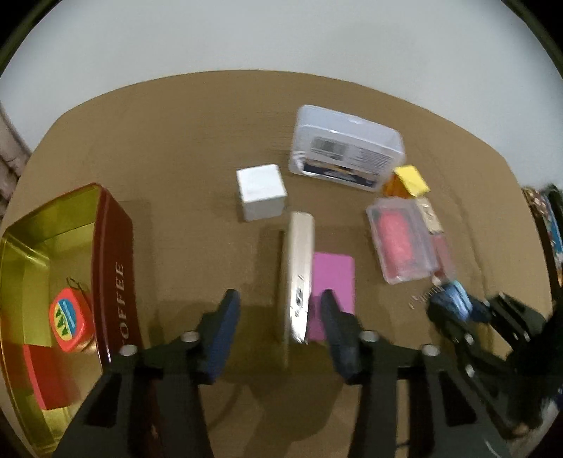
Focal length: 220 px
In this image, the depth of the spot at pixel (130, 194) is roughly 20.3 cm.
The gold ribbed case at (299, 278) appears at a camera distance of 14.6 cm.
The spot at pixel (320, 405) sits 14.2 cm from the camera.
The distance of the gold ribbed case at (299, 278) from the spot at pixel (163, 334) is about 13.0 cm.
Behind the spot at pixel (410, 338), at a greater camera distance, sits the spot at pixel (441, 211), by 7.2 cm.
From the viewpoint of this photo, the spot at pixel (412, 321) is 18.0 cm away.
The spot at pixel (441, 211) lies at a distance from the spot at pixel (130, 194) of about 40.4 cm.
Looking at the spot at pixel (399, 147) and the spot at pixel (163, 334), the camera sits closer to the spot at pixel (163, 334).
